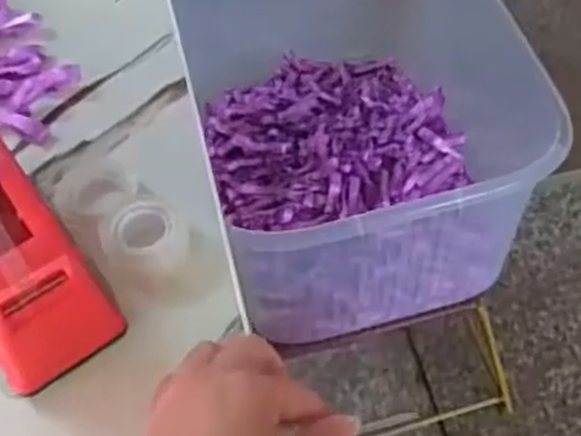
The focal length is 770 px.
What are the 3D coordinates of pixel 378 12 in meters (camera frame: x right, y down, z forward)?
(0.127, -0.296, 1.086)

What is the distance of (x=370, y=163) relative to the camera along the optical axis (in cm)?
87.1

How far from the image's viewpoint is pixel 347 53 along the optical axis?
111.5 centimetres

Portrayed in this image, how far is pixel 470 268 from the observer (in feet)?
2.672

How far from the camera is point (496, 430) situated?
111.8cm

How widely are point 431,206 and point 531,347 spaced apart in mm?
657

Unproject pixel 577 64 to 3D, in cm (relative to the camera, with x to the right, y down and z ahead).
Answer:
(63.9, -34.0, 166.1)

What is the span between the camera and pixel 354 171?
2.838 ft

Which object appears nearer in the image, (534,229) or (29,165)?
(29,165)

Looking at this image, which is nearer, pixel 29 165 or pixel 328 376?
pixel 29 165

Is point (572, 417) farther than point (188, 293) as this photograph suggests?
Yes

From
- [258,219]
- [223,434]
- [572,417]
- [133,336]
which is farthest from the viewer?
[572,417]

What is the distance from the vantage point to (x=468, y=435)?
3.682 ft

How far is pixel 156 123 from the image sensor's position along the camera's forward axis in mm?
512

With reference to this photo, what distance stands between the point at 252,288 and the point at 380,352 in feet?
1.505

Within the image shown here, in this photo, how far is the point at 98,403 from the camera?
396 mm

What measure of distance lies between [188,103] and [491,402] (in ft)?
2.610

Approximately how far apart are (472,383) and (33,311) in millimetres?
926

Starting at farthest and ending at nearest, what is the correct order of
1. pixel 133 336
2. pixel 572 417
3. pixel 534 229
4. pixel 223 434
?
pixel 534 229
pixel 572 417
pixel 133 336
pixel 223 434

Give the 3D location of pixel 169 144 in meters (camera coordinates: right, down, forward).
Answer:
(-0.078, -0.048, 0.497)

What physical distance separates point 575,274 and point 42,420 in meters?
1.071

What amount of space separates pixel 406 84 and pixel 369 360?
0.437 m

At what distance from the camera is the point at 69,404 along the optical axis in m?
0.397
